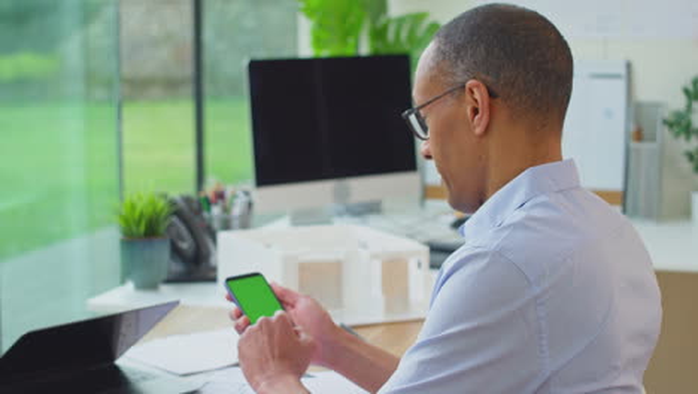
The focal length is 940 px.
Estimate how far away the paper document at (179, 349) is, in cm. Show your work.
Edge pixels: (120, 359), (236, 342)
Real span ≈ 21.9 cm
Apparent span = √((236 - 120)² + (359 - 342)²) = 117 px
Depth = focal length × real span / apparent span = 940 × 21.9 / 117 = 175.9 cm
